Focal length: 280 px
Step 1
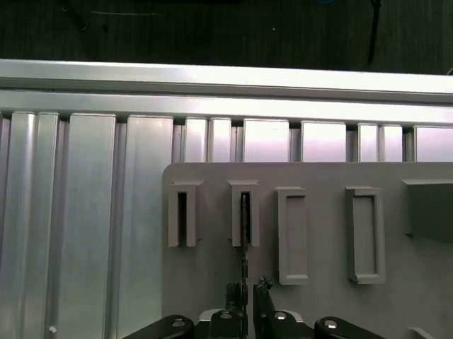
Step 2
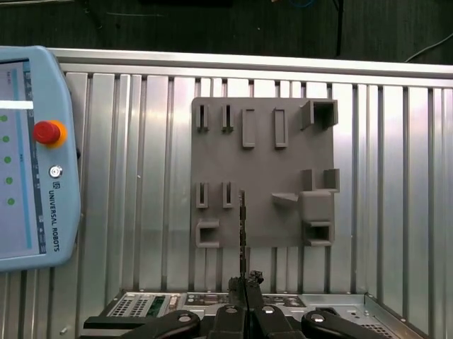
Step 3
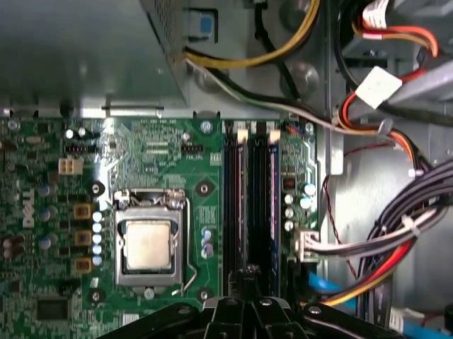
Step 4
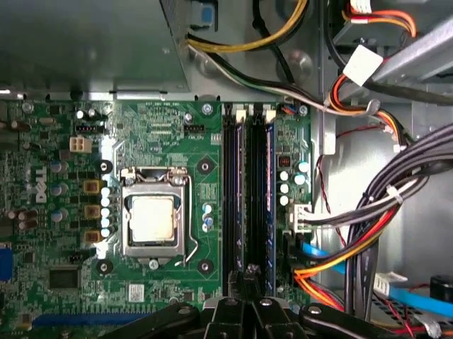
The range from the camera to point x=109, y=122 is 20.8 cm.
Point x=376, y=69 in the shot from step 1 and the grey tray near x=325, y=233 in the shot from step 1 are 105.0 cm apart.
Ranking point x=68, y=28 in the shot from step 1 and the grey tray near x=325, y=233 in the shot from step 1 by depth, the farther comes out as point x=68, y=28 in the shot from step 1.
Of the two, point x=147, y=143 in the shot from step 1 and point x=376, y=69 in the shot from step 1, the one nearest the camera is point x=147, y=143 in the shot from step 1.
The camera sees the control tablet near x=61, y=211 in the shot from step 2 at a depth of 36.1 cm.
